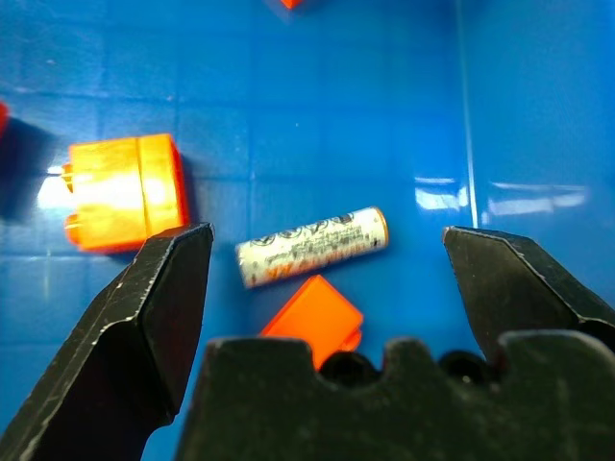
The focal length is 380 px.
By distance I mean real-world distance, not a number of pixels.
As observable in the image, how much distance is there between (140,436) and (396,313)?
8.5 centimetres

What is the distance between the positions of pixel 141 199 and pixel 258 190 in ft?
0.122

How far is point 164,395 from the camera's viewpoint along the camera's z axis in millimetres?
67

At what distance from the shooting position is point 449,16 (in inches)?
6.09

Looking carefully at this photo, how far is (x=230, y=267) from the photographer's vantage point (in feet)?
0.396

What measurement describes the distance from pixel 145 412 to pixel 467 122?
0.142m

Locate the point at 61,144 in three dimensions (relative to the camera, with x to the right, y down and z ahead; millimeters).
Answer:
(-76, -27, 119)

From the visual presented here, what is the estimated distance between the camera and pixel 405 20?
15.1cm

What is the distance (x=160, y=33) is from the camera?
0.133m

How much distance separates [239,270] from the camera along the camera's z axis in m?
0.121

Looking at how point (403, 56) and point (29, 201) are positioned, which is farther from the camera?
point (403, 56)

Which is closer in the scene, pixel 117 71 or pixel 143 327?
pixel 143 327

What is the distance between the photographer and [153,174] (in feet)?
0.345

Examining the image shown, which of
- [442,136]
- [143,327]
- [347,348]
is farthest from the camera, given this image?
[442,136]

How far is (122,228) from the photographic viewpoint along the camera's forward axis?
0.101 m

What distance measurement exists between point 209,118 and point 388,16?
84mm

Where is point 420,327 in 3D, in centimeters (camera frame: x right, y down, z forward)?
(3.9, 3.2, 12.5)
